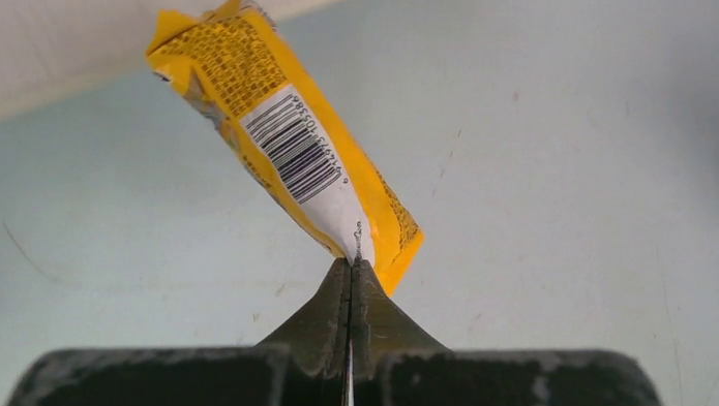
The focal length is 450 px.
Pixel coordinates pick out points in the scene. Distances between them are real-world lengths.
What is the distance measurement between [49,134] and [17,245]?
59mm

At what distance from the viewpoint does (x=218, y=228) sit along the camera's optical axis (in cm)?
25.0

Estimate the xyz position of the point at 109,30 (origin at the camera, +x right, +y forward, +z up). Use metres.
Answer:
(-0.106, 0.188, 0.073)

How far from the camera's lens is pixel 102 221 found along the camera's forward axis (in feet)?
0.77

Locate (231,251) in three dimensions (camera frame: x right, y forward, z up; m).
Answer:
(-0.072, 0.250, -0.028)

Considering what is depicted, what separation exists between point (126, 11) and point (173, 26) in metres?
0.08

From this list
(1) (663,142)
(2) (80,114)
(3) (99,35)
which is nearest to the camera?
(3) (99,35)

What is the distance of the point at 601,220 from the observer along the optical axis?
1.085 feet

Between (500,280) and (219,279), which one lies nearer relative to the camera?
(219,279)

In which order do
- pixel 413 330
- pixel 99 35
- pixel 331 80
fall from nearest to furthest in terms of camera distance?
pixel 413 330 → pixel 99 35 → pixel 331 80

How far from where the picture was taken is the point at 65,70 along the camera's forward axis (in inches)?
7.09

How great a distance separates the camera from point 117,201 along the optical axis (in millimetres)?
237

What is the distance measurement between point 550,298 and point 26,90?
31.6 centimetres

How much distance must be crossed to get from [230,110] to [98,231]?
0.15 meters

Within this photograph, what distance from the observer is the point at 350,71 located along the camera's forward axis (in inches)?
11.41

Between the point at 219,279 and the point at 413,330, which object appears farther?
the point at 219,279

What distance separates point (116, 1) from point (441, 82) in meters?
0.20

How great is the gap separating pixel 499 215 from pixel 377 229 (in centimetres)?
18.3

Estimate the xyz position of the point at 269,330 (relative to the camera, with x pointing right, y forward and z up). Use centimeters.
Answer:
(-5.1, 24.9, -7.2)

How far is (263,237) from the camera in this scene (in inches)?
10.09

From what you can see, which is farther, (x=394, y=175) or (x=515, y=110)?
(x=515, y=110)

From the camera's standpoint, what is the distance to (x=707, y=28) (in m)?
0.40

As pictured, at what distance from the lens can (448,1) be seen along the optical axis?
1.055 ft
